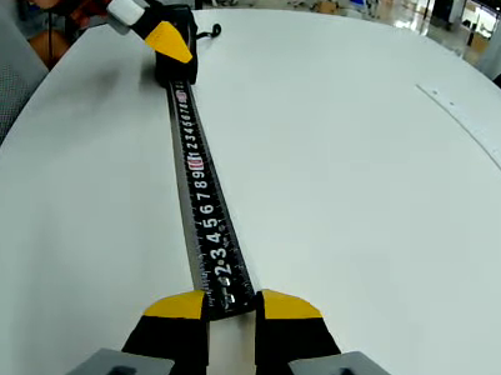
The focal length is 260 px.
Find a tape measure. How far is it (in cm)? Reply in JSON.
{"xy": [214, 251], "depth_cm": 12.8}
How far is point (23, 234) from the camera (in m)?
0.132
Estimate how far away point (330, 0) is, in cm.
350.3
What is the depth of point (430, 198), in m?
0.177
